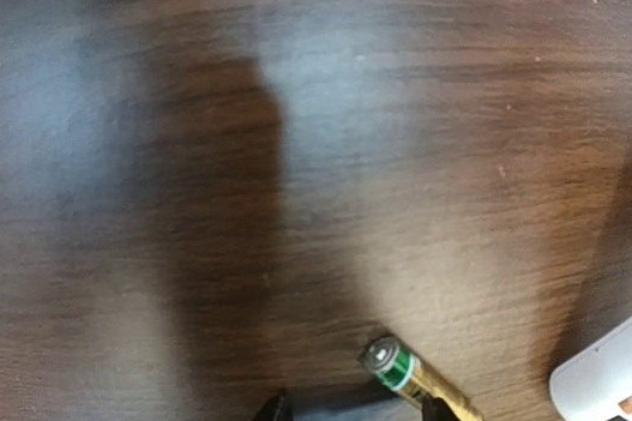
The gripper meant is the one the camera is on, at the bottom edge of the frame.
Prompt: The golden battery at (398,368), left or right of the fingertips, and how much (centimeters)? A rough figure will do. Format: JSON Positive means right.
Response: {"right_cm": 1}

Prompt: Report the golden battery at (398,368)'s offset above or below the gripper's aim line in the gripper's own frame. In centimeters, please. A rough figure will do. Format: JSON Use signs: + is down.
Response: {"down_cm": -1}

